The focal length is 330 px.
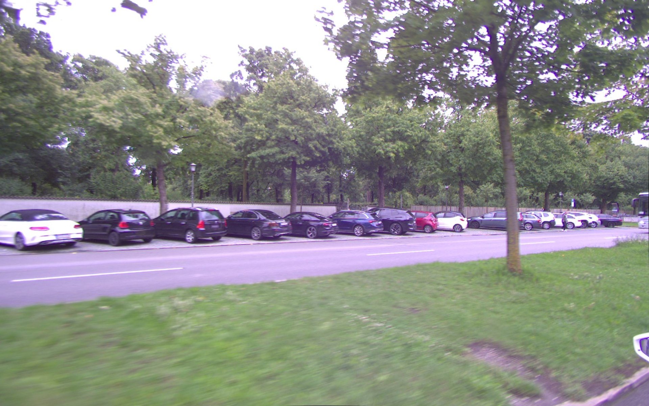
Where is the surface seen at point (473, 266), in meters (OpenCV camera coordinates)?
(2.98, 1.20, 6.79)

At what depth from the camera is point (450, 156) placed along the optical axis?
30.1 meters

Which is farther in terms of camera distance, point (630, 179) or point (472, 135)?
point (630, 179)

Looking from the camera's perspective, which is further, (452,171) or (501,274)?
(452,171)

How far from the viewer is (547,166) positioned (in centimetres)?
3181

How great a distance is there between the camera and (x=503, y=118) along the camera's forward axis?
20.5 feet

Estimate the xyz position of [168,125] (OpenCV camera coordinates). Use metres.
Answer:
(-7.55, -3.67, 15.90)

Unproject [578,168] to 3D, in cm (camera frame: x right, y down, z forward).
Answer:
(2414, -343, 3193)

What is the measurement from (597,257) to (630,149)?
5173 cm

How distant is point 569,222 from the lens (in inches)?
1285

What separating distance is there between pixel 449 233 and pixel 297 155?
1077 centimetres

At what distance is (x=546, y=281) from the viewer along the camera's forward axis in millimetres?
5611

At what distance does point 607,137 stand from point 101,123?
21481 millimetres

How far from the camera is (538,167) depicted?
31.5 m

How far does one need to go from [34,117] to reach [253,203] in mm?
17862

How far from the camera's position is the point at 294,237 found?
17.8m

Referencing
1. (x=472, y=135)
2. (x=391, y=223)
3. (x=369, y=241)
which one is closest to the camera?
(x=369, y=241)

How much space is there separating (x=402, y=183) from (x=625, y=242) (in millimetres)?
31230

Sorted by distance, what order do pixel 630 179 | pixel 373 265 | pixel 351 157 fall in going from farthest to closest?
pixel 630 179 → pixel 351 157 → pixel 373 265

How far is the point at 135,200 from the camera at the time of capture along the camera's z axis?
27.0 meters

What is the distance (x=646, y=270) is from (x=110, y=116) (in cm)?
1841

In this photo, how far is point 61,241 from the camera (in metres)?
12.6

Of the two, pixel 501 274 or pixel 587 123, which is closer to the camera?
pixel 501 274
